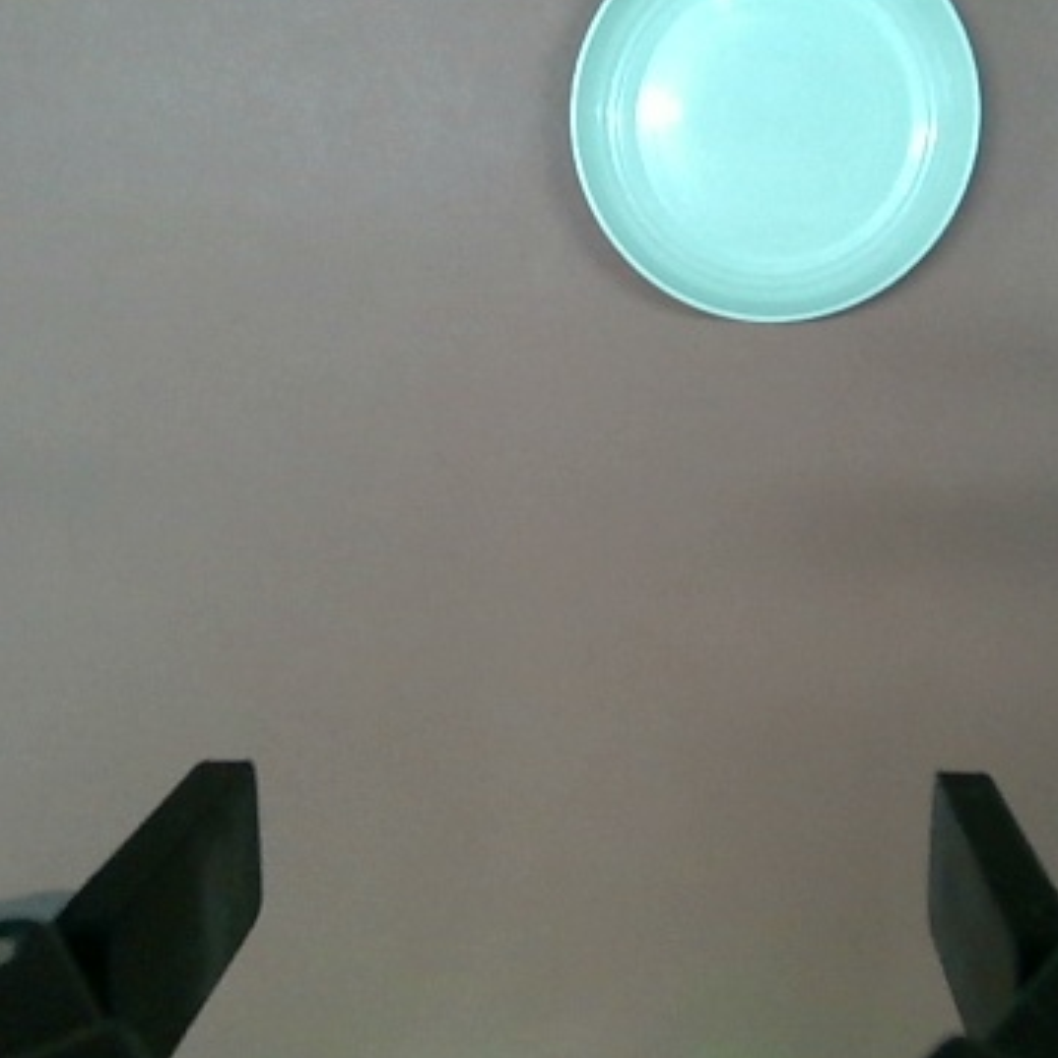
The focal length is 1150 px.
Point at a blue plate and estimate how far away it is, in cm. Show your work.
Position in the image: (772, 78)
Edge pixels: (571, 113), (979, 113)
Span in pixels = 979 - 571 = 408 px
Real span ~ 19.8 cm
Depth = focal length * real span / span in pixels = 1150 * 19.8 / 408 = 55.8 cm
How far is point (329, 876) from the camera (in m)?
0.67
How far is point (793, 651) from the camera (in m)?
0.63
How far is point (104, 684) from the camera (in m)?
0.65
